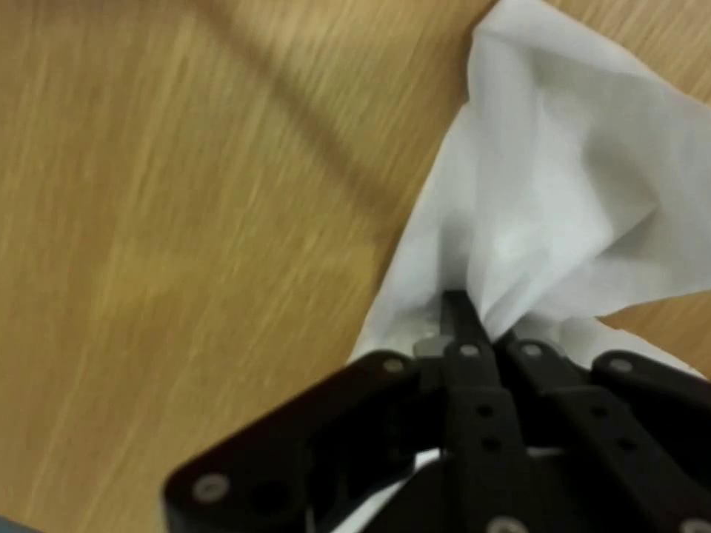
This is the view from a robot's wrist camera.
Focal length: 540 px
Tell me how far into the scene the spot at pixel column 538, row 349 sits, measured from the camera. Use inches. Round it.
5 in

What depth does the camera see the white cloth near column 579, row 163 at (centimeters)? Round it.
14 cm

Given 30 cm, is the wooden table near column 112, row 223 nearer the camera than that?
yes

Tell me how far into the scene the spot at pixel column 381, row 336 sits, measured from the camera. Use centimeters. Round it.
17 cm

